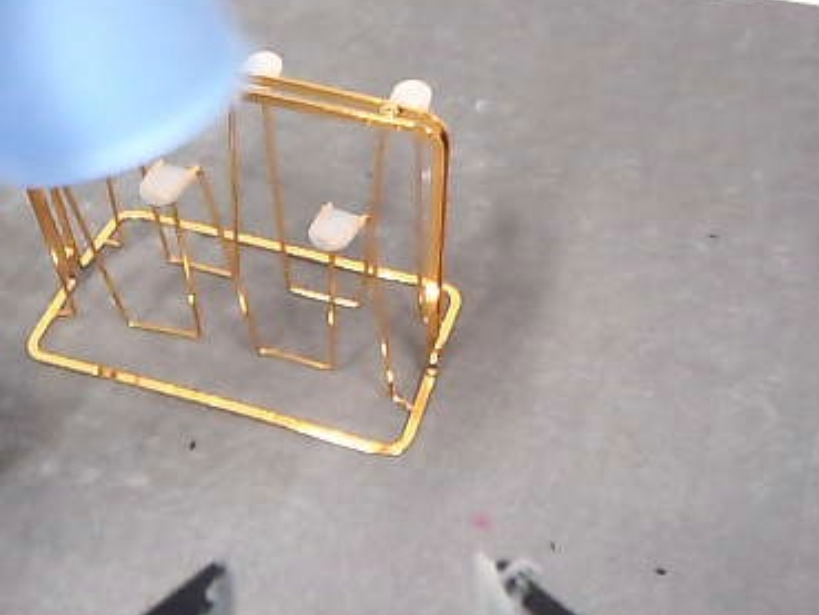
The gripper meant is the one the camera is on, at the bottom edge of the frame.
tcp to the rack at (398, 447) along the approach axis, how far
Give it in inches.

14.4 inches ahead.

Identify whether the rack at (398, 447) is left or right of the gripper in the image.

From what I can see, right.

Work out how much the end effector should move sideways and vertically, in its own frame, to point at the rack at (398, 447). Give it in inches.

Go 0.6 inches to the right and 5.7 inches down.

